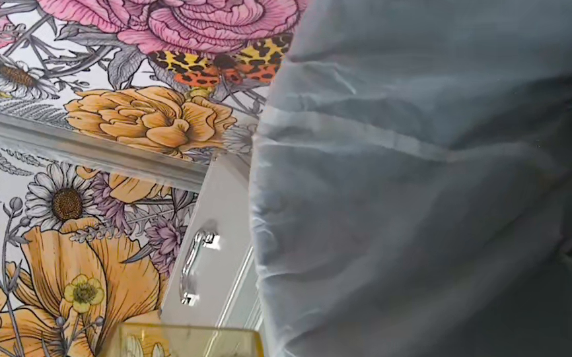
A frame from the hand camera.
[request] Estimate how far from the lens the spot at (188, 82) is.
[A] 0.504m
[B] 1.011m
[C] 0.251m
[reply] A
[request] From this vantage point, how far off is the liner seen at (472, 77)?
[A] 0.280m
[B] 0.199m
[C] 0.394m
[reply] A
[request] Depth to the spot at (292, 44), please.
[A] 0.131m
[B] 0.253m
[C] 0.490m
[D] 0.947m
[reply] B
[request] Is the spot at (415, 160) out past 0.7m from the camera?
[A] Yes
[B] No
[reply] B
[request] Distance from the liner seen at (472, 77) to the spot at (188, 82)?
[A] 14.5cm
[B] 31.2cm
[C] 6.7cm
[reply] B
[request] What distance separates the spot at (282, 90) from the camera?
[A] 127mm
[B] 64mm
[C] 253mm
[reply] C
